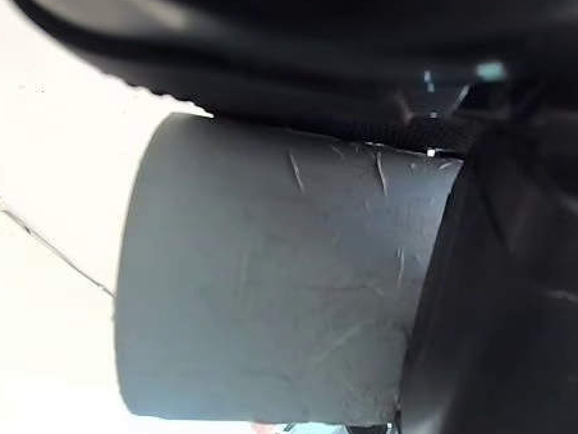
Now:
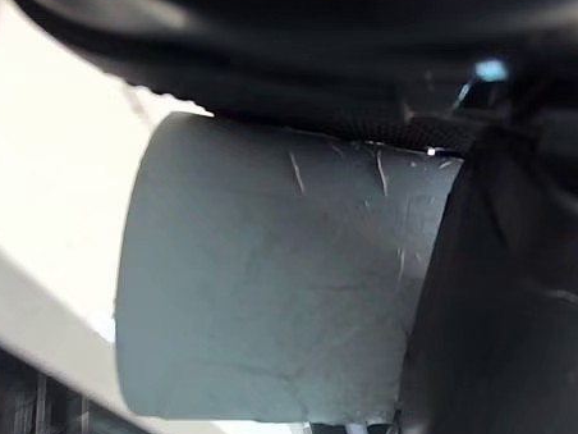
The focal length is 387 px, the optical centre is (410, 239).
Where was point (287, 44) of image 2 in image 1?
on the gripper
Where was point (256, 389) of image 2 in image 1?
moved
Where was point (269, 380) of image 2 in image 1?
moved
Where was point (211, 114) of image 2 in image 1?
on the gripper
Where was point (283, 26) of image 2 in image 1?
on the gripper
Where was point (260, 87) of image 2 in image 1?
on the gripper
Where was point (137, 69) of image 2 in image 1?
on the gripper
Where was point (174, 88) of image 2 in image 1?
on the gripper
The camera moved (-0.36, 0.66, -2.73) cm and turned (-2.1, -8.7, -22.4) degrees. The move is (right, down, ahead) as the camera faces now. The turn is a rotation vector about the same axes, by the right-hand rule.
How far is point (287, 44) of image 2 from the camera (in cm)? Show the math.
Match in image 1: it moves with the camera, so can't triangulate
Depth by eye ≈ 4.9 cm
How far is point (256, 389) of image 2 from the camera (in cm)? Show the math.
Match in image 1: it moved, so can't triangulate
Depth by eye ≈ 7.5 cm
